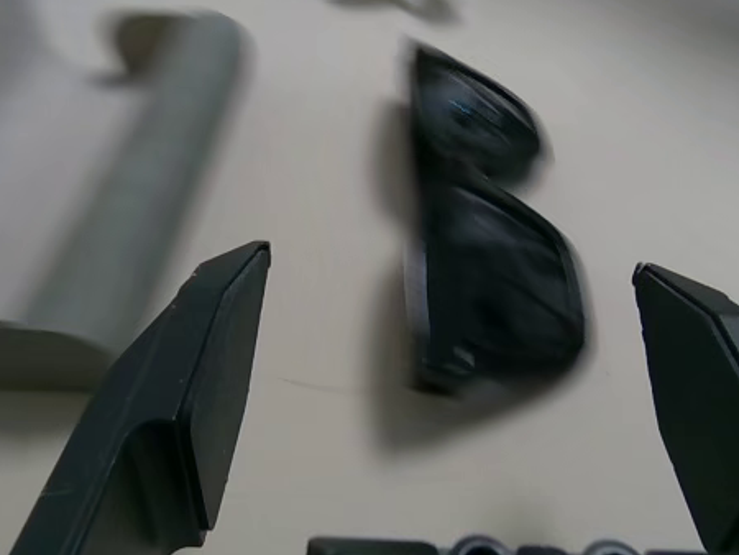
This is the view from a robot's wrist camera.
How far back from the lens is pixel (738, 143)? About 9.4 inches from the camera.
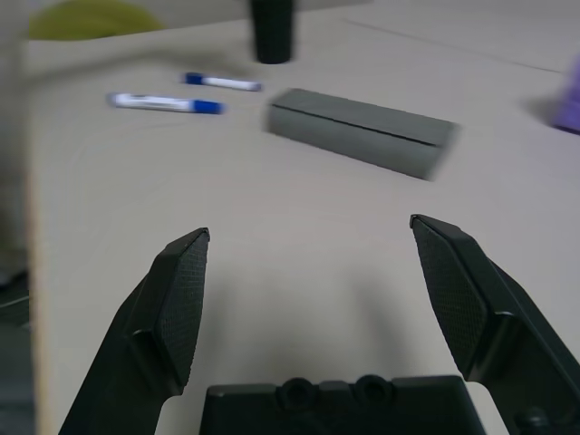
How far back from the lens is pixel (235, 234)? About 9.6 inches from the camera.
